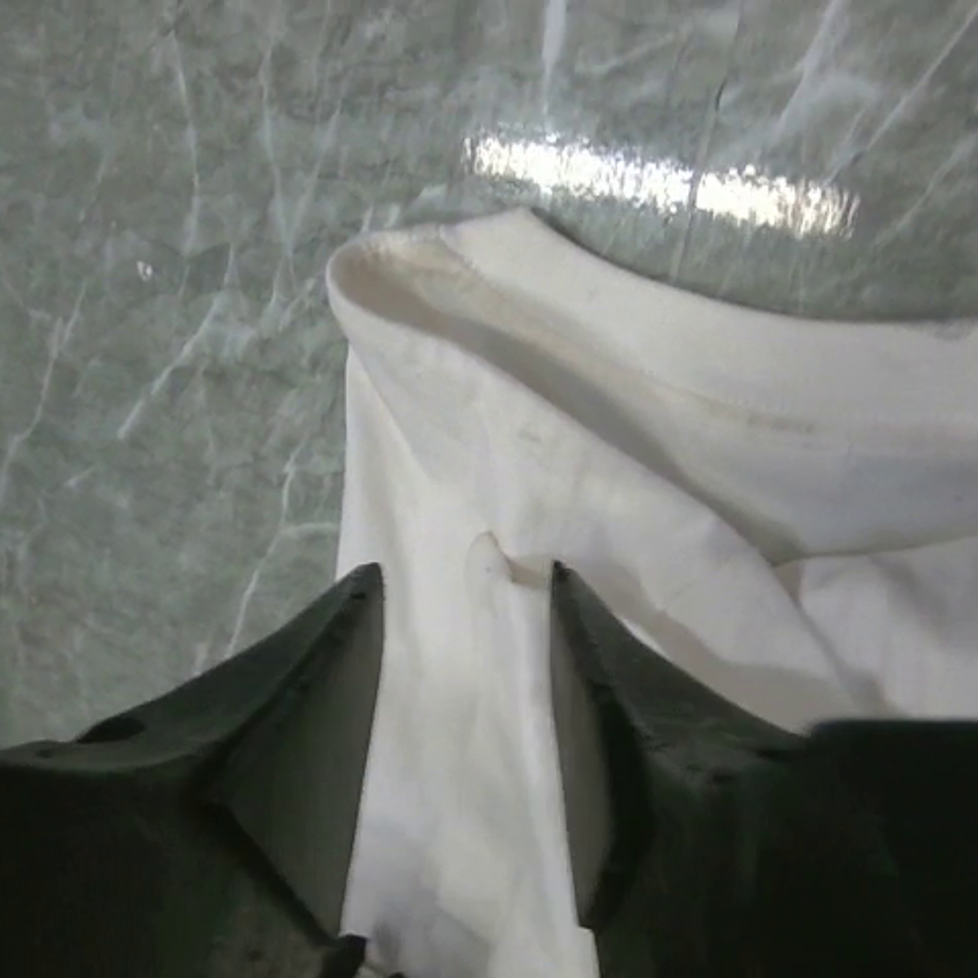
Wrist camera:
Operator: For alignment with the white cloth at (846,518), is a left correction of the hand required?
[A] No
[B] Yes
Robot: [A] No
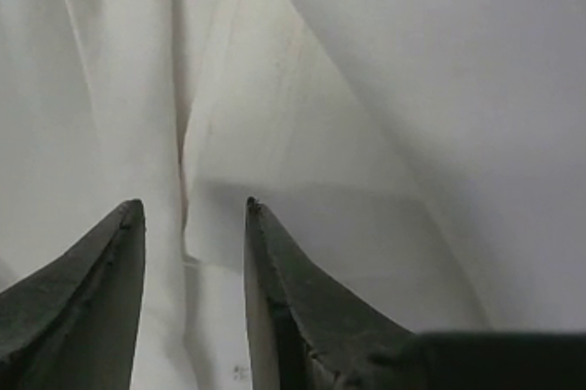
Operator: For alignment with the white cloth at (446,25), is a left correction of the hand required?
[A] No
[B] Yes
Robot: [A] No
